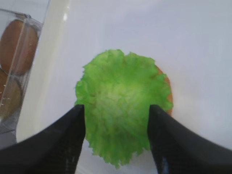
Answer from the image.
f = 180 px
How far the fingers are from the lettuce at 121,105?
3 cm
